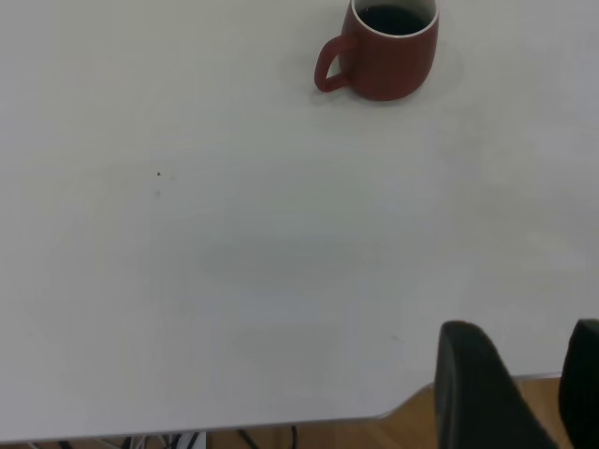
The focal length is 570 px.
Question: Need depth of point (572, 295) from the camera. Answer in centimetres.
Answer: 49.9

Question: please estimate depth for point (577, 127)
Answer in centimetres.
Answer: 57.1

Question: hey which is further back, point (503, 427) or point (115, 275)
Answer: point (115, 275)

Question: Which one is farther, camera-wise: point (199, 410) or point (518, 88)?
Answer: point (518, 88)

